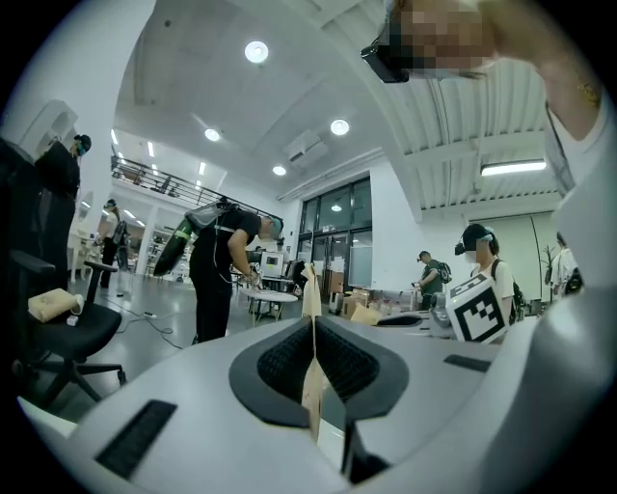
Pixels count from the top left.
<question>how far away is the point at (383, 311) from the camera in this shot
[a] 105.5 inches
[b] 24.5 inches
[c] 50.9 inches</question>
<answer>[a]</answer>
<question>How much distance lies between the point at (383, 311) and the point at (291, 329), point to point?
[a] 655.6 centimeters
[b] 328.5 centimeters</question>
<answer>[b]</answer>
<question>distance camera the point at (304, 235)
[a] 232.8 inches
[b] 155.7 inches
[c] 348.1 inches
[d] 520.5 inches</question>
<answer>[a]</answer>
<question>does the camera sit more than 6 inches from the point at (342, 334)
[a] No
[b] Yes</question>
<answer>[a]</answer>
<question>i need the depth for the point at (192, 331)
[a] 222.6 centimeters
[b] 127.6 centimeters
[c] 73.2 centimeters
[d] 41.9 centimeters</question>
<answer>[b]</answer>
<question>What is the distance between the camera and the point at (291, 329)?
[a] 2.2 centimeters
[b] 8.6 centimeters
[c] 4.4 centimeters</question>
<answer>[b]</answer>
